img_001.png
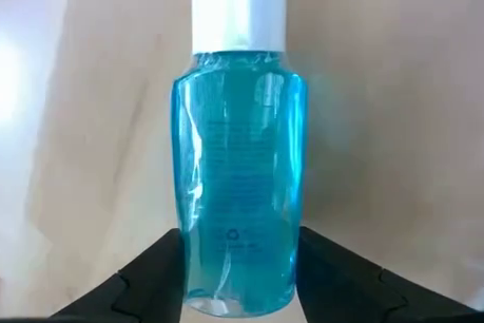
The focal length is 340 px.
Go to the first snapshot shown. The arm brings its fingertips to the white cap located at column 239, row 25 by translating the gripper 0.004 metres to the left, 0.063 metres up and 0.009 metres back.
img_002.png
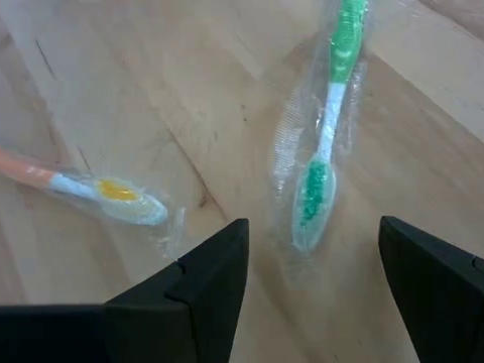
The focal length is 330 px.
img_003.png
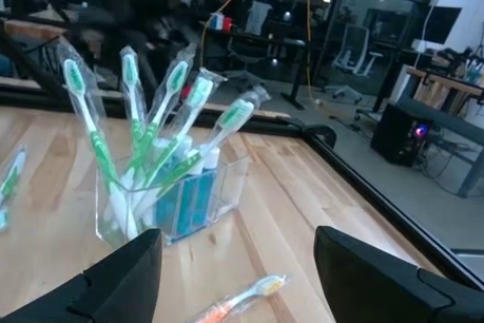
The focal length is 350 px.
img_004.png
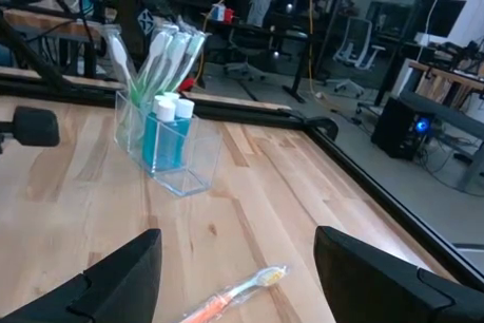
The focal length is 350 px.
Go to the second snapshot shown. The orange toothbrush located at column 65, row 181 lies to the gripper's left.
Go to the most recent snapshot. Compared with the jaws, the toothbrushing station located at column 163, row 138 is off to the left.
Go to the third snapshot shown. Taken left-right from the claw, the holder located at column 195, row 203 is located 0.028 metres to the left.
